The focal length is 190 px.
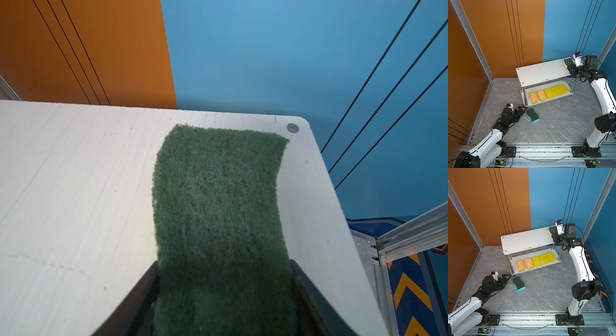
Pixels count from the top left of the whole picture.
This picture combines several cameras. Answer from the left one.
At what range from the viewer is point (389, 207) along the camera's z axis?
426mm

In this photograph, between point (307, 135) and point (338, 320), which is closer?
point (338, 320)

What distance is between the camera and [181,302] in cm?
8.3

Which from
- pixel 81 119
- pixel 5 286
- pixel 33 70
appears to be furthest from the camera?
pixel 33 70

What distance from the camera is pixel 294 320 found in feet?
0.273

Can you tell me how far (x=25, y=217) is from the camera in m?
0.130

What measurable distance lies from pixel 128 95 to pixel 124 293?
1.462 feet

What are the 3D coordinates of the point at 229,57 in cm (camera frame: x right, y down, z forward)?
(0.9, -16.8, 30.3)

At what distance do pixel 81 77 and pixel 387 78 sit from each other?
2.026ft

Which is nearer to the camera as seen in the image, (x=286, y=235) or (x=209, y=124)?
(x=286, y=235)

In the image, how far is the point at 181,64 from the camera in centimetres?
34.1

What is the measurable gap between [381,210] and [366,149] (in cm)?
19.5

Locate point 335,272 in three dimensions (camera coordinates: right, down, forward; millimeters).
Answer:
(69, 61, 118)

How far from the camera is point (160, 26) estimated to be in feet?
1.002

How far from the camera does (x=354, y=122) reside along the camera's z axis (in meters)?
0.313

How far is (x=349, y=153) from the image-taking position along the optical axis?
36.0cm

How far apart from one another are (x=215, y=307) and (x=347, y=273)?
88 mm
